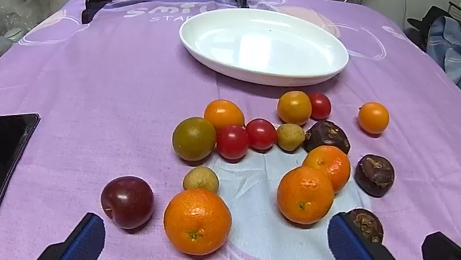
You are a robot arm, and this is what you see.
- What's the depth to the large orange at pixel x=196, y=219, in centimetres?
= 16.2
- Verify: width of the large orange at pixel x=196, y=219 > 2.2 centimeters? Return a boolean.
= True
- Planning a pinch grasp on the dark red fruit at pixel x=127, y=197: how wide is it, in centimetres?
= 3.9
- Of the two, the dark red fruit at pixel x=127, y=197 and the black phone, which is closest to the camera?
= dark red fruit
